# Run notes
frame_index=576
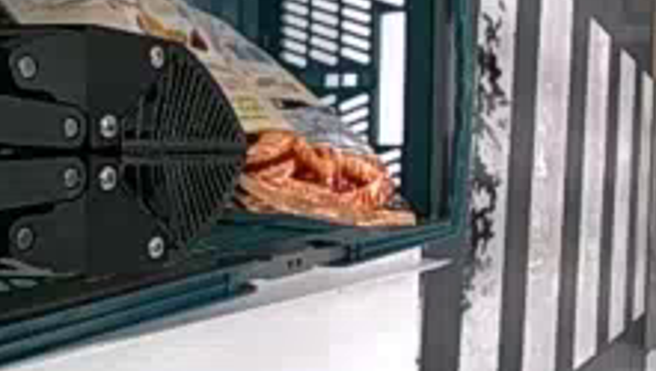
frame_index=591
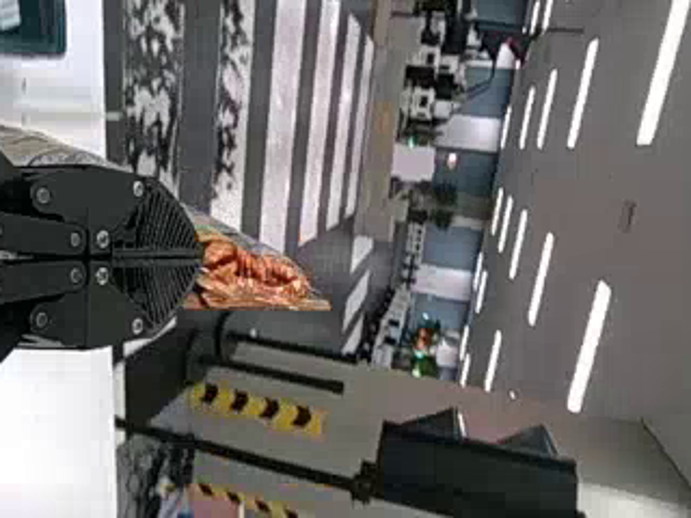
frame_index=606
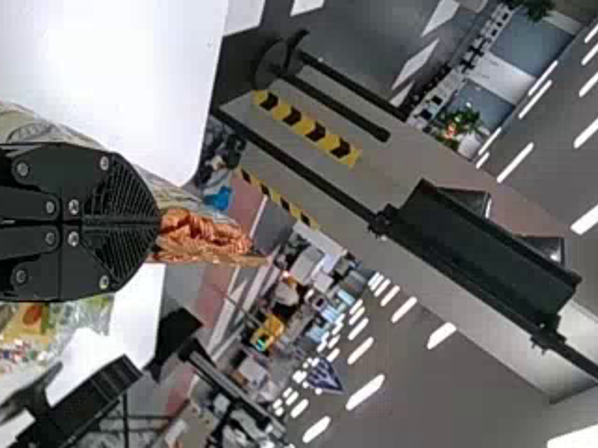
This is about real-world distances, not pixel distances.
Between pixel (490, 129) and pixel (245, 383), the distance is 1165 cm.
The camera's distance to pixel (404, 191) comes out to 253 cm.
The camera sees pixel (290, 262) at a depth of 736 cm.
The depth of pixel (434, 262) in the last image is 167 cm.
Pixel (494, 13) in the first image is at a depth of 263 cm.
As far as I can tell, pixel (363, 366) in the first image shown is 61 cm from the camera.
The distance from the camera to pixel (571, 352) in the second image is 453 cm.
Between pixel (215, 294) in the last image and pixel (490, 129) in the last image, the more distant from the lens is pixel (490, 129) in the last image.
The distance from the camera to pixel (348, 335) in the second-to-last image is 799 cm.
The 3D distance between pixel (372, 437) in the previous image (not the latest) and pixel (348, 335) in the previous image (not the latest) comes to 541 cm.
